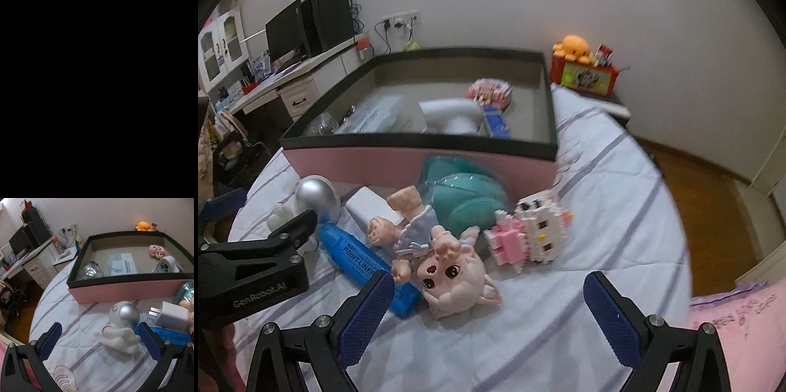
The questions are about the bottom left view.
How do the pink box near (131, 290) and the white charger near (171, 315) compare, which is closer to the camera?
The white charger.
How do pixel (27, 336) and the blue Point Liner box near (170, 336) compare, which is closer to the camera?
The blue Point Liner box near (170, 336).
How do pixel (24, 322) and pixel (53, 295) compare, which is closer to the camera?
Pixel (53, 295).
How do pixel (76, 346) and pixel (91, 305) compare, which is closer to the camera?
Pixel (76, 346).
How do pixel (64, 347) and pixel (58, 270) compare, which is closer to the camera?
Pixel (64, 347).
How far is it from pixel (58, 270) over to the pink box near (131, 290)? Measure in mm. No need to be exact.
1144 millimetres.
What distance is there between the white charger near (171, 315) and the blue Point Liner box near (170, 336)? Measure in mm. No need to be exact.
32 millimetres.
